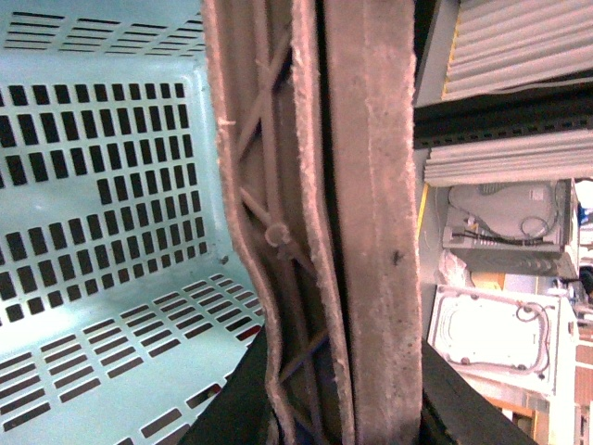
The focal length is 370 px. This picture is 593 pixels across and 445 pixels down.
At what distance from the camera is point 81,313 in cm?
31.4

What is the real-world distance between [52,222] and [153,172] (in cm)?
8.9

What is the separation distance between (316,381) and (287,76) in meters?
0.059

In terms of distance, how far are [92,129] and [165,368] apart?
0.194 meters

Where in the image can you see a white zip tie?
(275, 233)

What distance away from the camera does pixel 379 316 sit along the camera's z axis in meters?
0.068

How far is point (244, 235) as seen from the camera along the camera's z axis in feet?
0.247

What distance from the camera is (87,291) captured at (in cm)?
31.4

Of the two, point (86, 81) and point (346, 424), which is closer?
point (346, 424)

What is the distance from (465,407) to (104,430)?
0.787 feet

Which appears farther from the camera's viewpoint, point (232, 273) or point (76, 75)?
point (232, 273)

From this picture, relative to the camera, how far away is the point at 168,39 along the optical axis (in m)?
0.267

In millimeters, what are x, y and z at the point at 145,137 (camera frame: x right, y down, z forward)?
(-132, -77, 320)

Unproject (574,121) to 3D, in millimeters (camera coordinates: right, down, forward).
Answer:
(455, -171, 599)

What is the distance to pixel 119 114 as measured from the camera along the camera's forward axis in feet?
0.989

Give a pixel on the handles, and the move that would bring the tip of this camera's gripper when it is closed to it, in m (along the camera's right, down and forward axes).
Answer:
(361, 213), offset (0.003, -0.024, -0.032)

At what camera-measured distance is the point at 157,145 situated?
32.9cm

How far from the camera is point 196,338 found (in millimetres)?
300

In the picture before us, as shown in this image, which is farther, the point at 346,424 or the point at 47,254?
the point at 47,254
